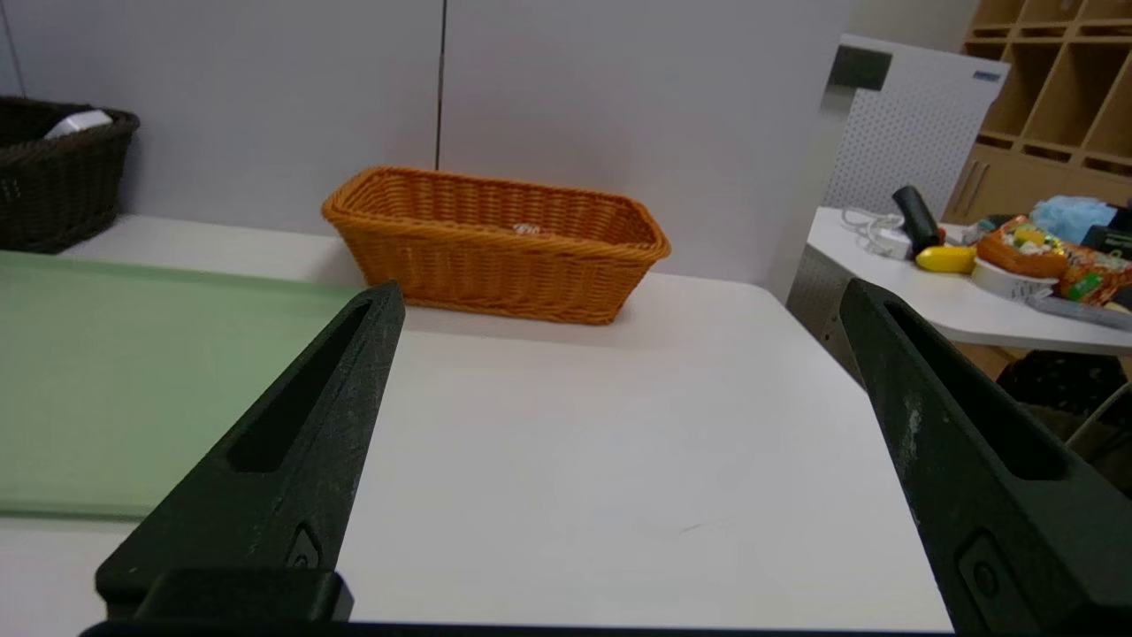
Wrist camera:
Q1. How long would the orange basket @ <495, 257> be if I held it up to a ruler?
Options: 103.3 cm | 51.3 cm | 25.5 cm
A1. 25.5 cm

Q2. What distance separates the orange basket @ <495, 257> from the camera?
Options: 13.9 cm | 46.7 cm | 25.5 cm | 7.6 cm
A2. 46.7 cm

